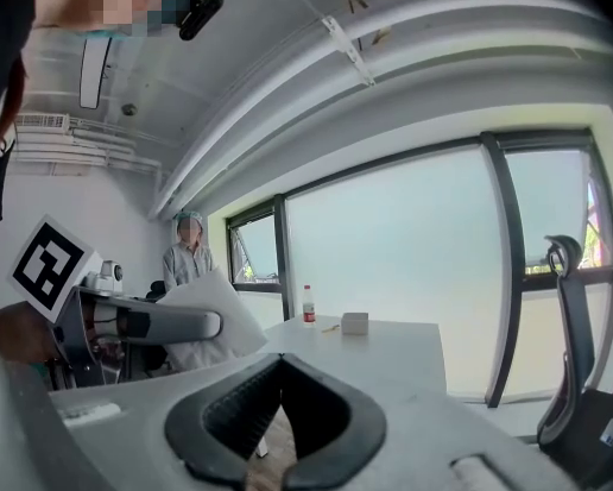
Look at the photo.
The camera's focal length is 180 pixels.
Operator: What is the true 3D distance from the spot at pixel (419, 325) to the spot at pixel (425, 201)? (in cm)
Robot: 79.4 cm
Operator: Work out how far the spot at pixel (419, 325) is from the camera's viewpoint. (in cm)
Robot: 75.4 cm
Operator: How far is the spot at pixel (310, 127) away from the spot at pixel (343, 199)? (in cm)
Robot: 59.0 cm
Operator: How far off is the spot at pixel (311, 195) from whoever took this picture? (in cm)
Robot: 161.5 cm
